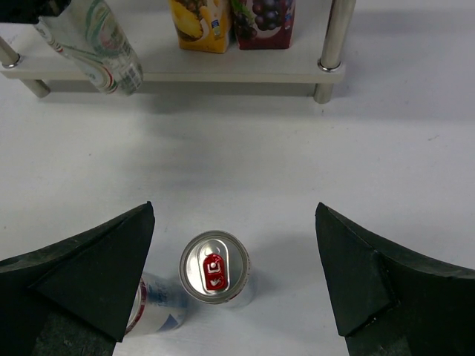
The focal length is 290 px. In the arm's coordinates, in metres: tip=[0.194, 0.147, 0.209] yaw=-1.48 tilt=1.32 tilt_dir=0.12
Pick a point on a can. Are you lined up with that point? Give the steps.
Can: pixel (215, 262)
Where the gripper would land if lowered vertically: (260, 270)
Error right in the picture ≈ -0.024 m
Error up in the picture ≈ -0.012 m (measured in the arm's xy plane; from this camera angle, the point appears above the landing spot)
Picture right, in the arm's axes = (cos(yaw), sin(yaw)) = (cos(-1.48), sin(-1.48)) = (0.091, -0.996)
Picture up, in the arm's axes = (-sin(yaw), cos(yaw)) = (0.996, 0.091)
Move = error right × picture right + error up × picture up = -0.024 × (0.091, -0.996) + (-0.012) × (0.996, 0.091) = (-0.014, 0.023) m
Goal = tip + move = (0.194, 0.147) + (-0.014, 0.023) = (0.180, 0.170) m
Distance to move = √((-0.014)² + 0.023²) = 0.027 m
Lined up (within 0.02 m)? 0.027 ≥ 0.02, so no
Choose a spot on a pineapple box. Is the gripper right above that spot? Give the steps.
Pineapple box: pixel (202, 21)
Where the gripper would land if lowered vertically: (260, 270)
Error right in the picture ≈ -0.058 m
Error up in the picture ≈ 0.275 m
Picture right, in the arm's axes = (cos(yaw), sin(yaw)) = (cos(-1.48), sin(-1.48)) = (0.091, -0.996)
Picture up, in the arm's axes = (-sin(yaw), cos(yaw)) = (0.996, 0.091)
Move = error right × picture right + error up × picture up = -0.058 × (0.091, -0.996) + 0.275 × (0.996, 0.091) = (0.269, 0.083) m
Goal = tip + move = (0.194, 0.147) + (0.269, 0.083) = (0.463, 0.230) m
Distance to move = √(0.269² + 0.083²) = 0.282 m
Lined up (within 0.02 m)? 0.282 ≥ 0.02, so no
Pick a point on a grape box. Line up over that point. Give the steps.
Grape box: pixel (263, 21)
Where the gripper would land if lowered vertically: (260, 270)
Error right in the picture ≈ 0.016 m
Error up in the picture ≈ 0.275 m
Picture right, in the arm's axes = (cos(yaw), sin(yaw)) = (cos(-1.48), sin(-1.48)) = (0.091, -0.996)
Picture up, in the arm's axes = (-sin(yaw), cos(yaw)) = (0.996, 0.091)
Move = error right × picture right + error up × picture up = 0.016 × (0.091, -0.996) + 0.275 × (0.996, 0.091) = (0.275, 0.009) m
Goal = tip + move = (0.194, 0.147) + (0.275, 0.009) = (0.469, 0.156) m
Distance to move = √(0.275² + 0.009²) = 0.275 m
Lined up before the move (within 0.02 m)? 0.275 ≥ 0.02, so no
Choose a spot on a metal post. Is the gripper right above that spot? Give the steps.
Metal post: pixel (335, 27)
Where the gripper would land if lowered vertically: (260, 270)
Error right in the picture ≈ 0.096 m
Error up in the picture ≈ 0.239 m
Picture right, in the arm's axes = (cos(yaw), sin(yaw)) = (cos(-1.48), sin(-1.48)) = (0.091, -0.996)
Picture up, in the arm's axes = (-sin(yaw), cos(yaw)) = (0.996, 0.091)
Move = error right × picture right + error up × picture up = 0.096 × (0.091, -0.996) + 0.239 × (0.996, 0.091) = (0.247, -0.074) m
Goal = tip + move = (0.194, 0.147) + (0.247, -0.074) = (0.441, 0.073) m
Distance to move = √(0.247² + (-0.074)²) = 0.258 m
Lined up (within 0.02 m)? 0.258 ≥ 0.02, so no
